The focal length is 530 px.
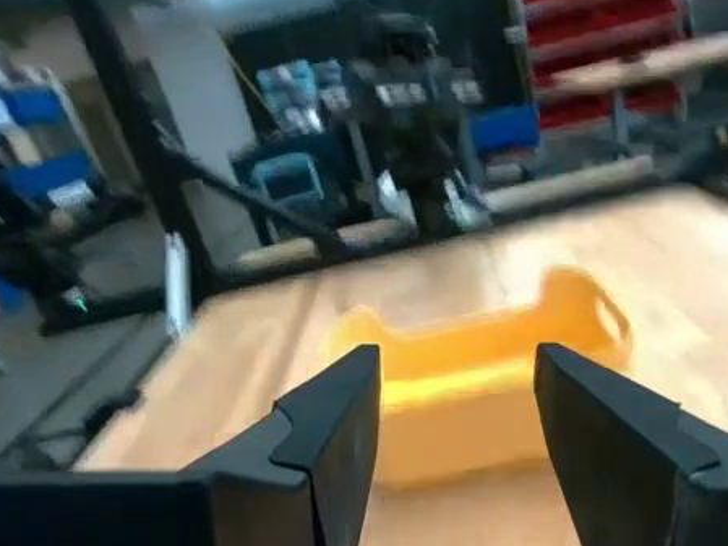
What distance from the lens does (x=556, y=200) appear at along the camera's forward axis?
74.5 cm

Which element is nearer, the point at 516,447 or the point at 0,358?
the point at 516,447

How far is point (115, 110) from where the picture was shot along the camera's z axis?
2.346ft

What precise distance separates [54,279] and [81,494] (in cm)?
91.5

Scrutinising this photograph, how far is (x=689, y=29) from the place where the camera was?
11.368 ft

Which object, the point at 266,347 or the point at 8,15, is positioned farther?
the point at 8,15

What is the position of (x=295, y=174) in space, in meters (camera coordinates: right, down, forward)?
(-0.336, -0.498, 2.682)

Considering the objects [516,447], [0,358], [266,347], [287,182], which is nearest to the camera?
[516,447]

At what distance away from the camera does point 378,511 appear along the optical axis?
33.3 centimetres

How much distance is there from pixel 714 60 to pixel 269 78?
2.354 m

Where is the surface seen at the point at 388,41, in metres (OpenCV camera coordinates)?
(0.028, -0.255, 0.574)

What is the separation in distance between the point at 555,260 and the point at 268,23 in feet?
15.579

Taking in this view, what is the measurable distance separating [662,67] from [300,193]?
6.762 ft

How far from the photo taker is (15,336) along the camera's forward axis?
355.1 cm

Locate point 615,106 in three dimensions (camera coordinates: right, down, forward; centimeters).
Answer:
(150.6, -100.1, 299.4)

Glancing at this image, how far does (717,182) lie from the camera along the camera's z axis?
0.633m

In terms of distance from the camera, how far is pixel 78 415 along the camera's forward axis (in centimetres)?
247.0

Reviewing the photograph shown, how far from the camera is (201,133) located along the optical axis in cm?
538.1

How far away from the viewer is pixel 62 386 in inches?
111.58

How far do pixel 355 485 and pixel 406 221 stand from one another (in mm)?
764

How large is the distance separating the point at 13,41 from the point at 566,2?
436.9 centimetres

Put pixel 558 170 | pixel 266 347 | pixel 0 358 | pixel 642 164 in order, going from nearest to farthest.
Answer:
1. pixel 266 347
2. pixel 642 164
3. pixel 558 170
4. pixel 0 358

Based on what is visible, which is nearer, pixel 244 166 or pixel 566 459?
pixel 566 459
